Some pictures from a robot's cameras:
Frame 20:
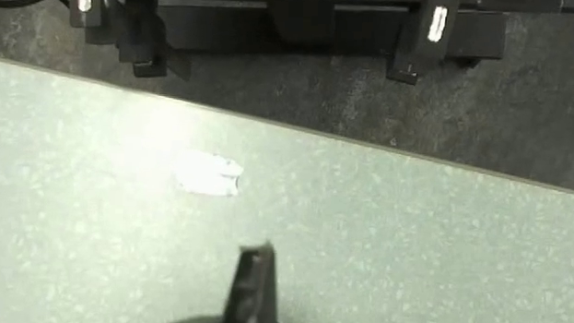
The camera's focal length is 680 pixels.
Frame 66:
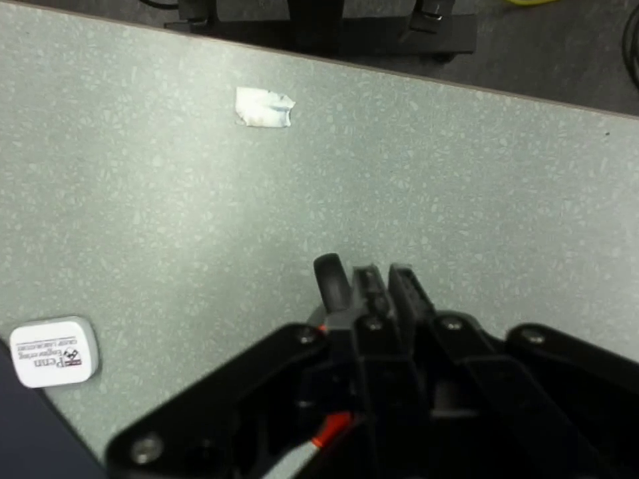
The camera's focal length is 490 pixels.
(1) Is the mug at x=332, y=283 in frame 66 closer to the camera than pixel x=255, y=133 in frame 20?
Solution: yes
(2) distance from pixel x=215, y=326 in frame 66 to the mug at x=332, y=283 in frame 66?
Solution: about 12.0 cm
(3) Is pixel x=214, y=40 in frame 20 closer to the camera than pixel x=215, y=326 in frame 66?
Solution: no
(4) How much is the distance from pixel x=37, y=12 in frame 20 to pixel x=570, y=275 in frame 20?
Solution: about 101.9 cm
